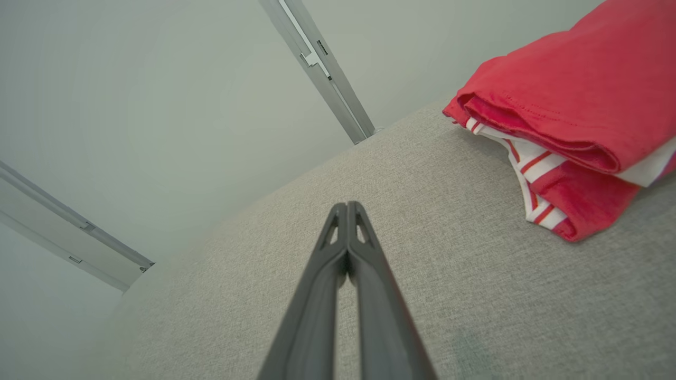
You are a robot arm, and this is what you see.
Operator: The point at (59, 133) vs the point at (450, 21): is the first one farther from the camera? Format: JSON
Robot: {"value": true}
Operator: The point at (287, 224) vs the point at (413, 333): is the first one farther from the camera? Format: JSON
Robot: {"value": true}
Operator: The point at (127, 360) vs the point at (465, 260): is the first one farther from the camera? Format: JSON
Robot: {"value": true}
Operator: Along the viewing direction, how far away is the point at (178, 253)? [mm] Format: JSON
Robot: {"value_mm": 537}
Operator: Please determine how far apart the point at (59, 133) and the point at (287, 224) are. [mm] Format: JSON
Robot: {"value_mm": 864}
